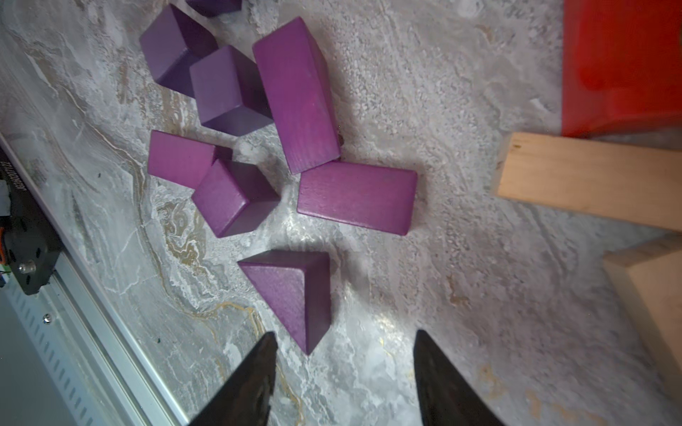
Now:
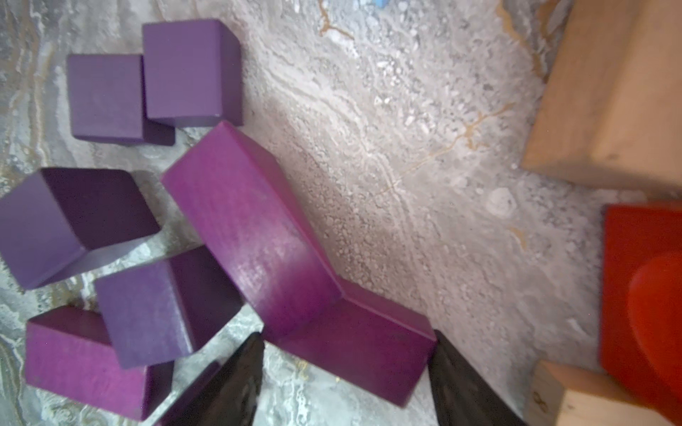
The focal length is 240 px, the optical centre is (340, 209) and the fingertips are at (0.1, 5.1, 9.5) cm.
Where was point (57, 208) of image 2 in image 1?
[180, 33]
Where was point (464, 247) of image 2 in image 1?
[438, 49]
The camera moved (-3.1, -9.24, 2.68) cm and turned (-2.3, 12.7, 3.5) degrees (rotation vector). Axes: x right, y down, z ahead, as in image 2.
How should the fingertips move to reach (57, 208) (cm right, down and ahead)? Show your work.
In image 1: (180, 33)
Lens distortion: small, but non-square pixels can throw off triangulation
Estimated depth ≈ 7.7 cm
Right of the camera = (x − centre x) × depth ÷ focal length = (57 − 340) × 7.7 ÷ 240 = -9.1 cm
Down from the camera = (y − centre y) × depth ÷ focal length = (208 − 209) × 7.7 ÷ 240 = 0.0 cm
From the fingertips = (right, down, depth) − fingertips = (-9.1, 0.0, 7.7) − (0.1, 5.1, 9.5) = (-9.2, -5.1, -1.8) cm
Between the fingers? no
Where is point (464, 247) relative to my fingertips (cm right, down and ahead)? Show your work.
In image 1: (438, 49)
Lens distortion: small
Corrected for the turn = (438, 49) rotated by (2.3, -12.7, -3.5) degrees = (372, 41)
Parallax in y = 41 − 247 = -206 px
Pixels from centre = 41 − 209 = -168 px
Depth = (focal length × move down − pixels from centre × move ahead) ÷ parallax = (240 × (-9.24) − (-168) × 2.68) ÷ (-206) = (-2217.6 − (-450.24)) ÷ (-206) = -1767.36 ÷ (-206) = 8.6 cm
Right of the camera = (x − centre x) × depth ÷ focal length = (464 − 340) × 8.6 ÷ 240 = 4.4 cm
Down from the camera = (y − centre y) × depth ÷ focal length = (247 − 209) × 8.6 ÷ 240 = 1.4 cm
From the fingertips = (right, down, depth) − fingertips = (4.4, 1.4, 8.6) − (0.1, 5.1, 9.5) = (4.3, -3.7, -0.9) cm
Between the fingers? no
